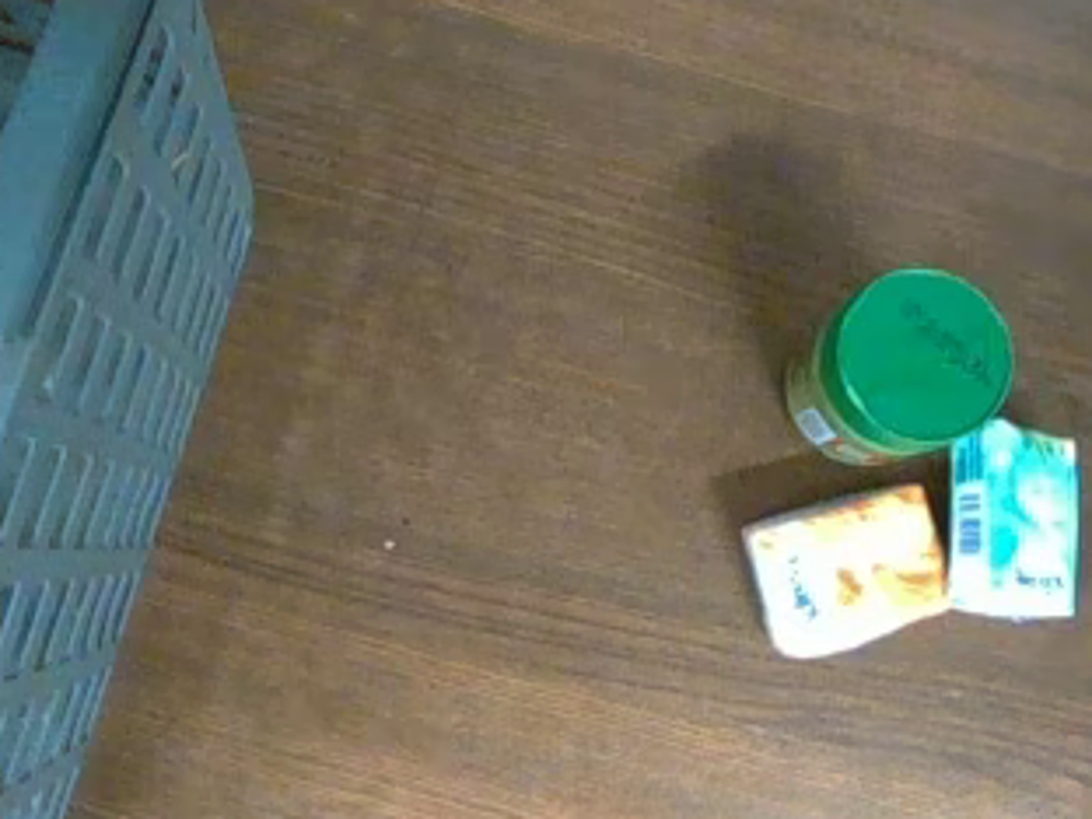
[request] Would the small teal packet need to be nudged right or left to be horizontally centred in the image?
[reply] left
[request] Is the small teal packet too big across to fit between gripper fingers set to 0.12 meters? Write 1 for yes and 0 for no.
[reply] 0
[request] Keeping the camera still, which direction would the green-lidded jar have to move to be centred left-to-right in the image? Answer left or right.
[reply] left
